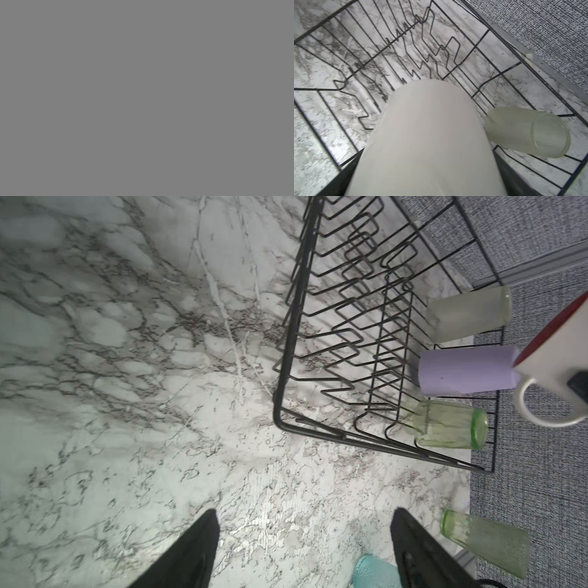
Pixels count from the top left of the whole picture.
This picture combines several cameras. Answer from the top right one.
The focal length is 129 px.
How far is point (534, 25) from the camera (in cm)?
33.2
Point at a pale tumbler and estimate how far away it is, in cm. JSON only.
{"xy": [526, 132], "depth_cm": 18.7}
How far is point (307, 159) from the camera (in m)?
0.29
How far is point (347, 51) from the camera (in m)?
0.34
